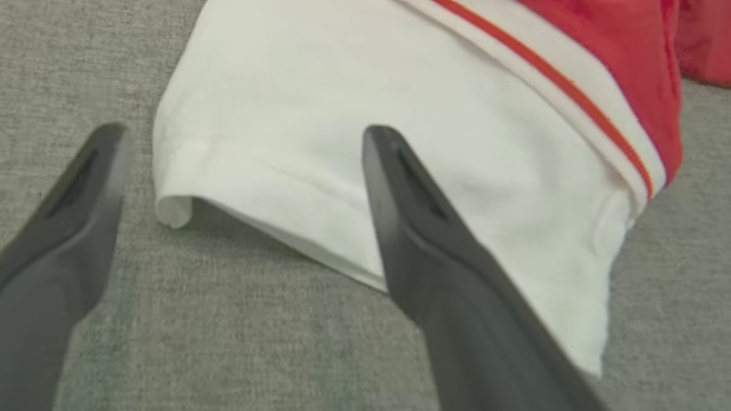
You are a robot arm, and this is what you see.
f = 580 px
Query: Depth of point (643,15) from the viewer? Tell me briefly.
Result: Roughly 0.173m from the viewpoint.
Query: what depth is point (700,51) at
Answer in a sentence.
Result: That's 0.219m.
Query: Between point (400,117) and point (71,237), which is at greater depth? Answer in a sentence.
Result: Point (400,117) is the farther one.
